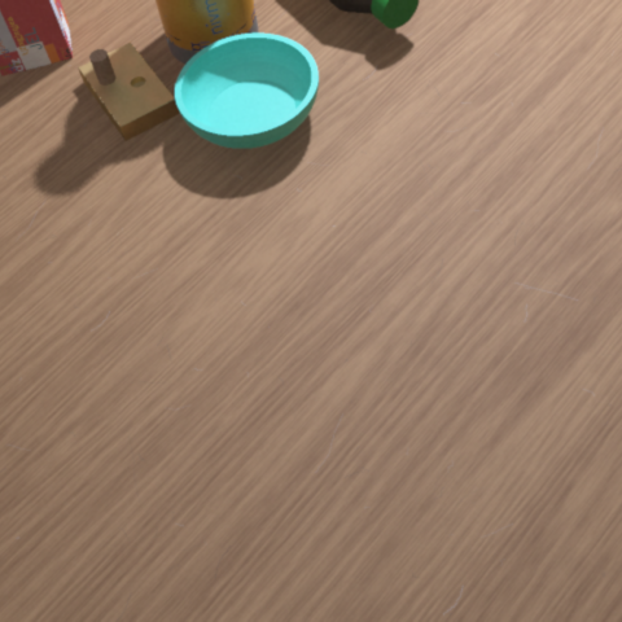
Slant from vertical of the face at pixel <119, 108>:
90 degrees
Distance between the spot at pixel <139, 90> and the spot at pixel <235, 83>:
6.5 centimetres
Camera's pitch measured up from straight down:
34 degrees
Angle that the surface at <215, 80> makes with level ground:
48 degrees
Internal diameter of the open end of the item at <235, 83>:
8.5 centimetres
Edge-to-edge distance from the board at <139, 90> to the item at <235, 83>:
0.9 centimetres
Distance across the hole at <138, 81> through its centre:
1.1 centimetres
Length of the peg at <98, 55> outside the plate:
2.1 centimetres
